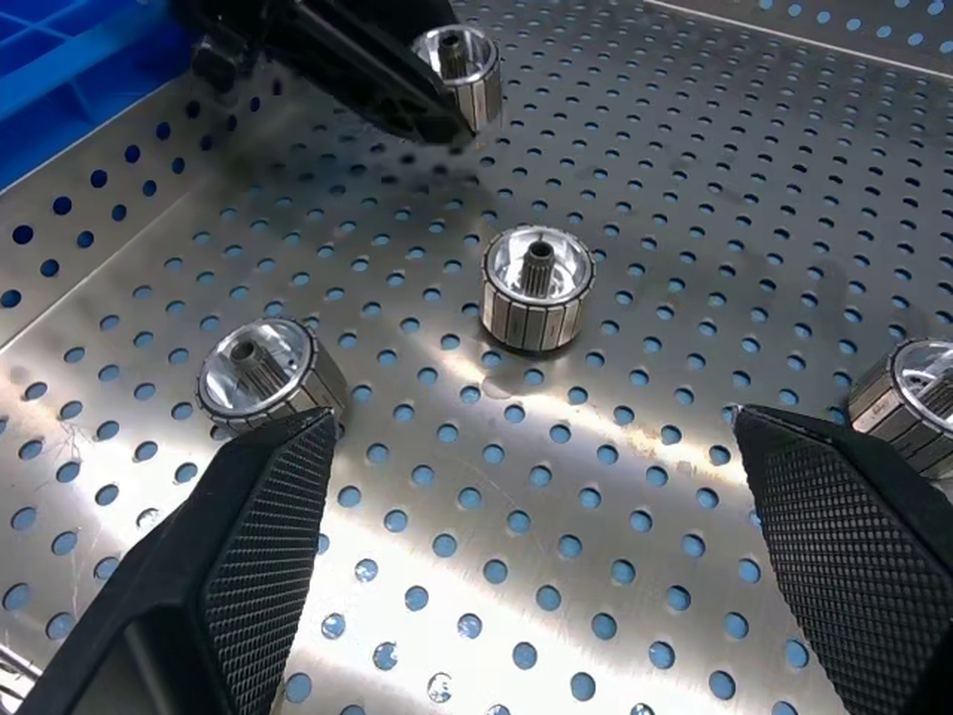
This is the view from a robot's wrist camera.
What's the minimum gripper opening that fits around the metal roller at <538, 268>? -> 1.4 in
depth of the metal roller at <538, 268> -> 7.9 in
